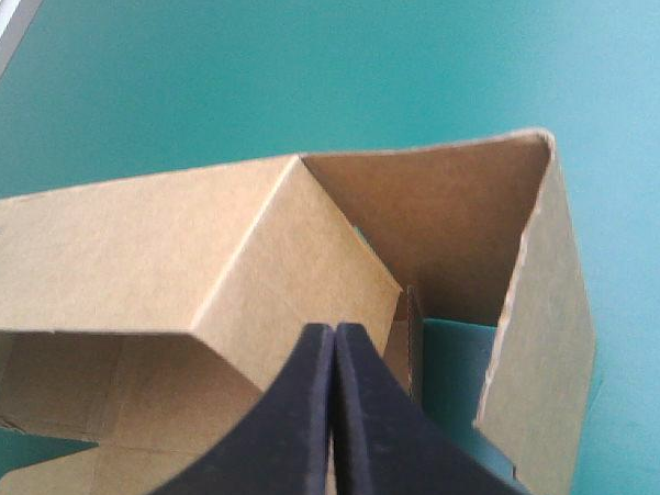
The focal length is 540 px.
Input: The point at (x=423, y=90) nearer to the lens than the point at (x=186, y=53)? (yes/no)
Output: yes
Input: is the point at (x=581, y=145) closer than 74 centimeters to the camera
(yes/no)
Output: yes
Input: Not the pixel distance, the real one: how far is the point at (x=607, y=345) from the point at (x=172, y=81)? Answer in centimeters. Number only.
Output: 50.6
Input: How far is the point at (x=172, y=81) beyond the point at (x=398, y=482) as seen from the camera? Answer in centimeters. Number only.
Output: 54.3
